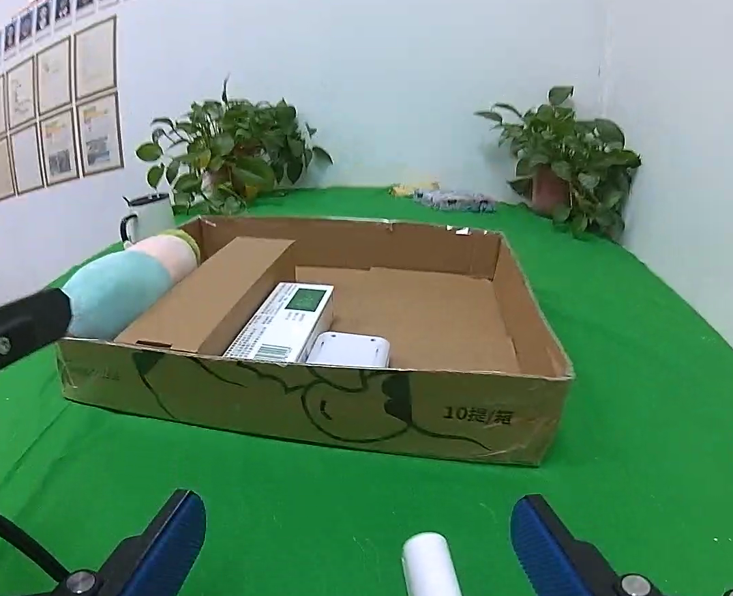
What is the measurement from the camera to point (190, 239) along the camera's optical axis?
0.424 metres

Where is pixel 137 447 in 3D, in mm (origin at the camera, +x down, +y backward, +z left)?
(104, -263, 170)

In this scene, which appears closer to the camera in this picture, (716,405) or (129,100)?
(716,405)

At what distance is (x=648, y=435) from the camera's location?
29.2cm

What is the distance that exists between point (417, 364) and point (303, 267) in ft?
0.855

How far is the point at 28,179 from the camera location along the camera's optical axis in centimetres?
127.2

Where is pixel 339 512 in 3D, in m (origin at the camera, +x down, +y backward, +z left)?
(0.127, -0.228, 0.016)

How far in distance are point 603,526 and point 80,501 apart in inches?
13.93

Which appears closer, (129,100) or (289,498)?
(289,498)

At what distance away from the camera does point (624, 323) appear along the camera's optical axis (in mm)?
483

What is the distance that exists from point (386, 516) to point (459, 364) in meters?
0.174

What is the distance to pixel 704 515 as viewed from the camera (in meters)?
0.207

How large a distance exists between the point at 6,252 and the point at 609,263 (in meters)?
2.248

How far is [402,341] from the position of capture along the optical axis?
39.9 cm

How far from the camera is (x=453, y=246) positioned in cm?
53.3

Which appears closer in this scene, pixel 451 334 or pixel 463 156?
pixel 451 334

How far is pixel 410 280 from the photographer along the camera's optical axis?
1.733 feet

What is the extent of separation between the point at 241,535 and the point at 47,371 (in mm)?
307

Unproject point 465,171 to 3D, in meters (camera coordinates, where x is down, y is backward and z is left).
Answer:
(-0.368, -1.146, -0.278)

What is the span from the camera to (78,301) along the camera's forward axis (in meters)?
0.278

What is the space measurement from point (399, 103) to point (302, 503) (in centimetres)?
109.5

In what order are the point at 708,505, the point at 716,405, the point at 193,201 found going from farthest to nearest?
the point at 193,201 > the point at 716,405 > the point at 708,505

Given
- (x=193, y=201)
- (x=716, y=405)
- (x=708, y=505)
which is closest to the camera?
(x=708, y=505)
